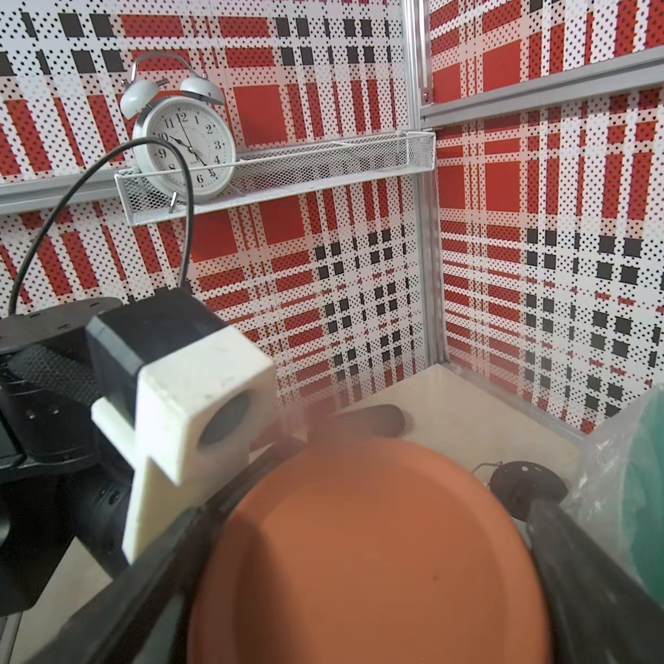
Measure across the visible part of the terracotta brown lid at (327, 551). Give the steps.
Physical size ≈ 7.2 cm
Edges: (213, 551), (528, 551)
Size in the image = 528 − 213 = 315 px
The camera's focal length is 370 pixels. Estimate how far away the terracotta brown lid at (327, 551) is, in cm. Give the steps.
Distance from the camera = focal length × physical size / size in the image = 370 × 7.2 / 315 = 8.5 cm
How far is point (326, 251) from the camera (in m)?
0.671
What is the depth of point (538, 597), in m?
0.075
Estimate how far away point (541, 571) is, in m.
0.085
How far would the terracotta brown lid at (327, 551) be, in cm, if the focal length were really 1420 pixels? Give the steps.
Distance from the camera = focal length × physical size / size in the image = 1420 × 7.2 / 315 = 32.5 cm
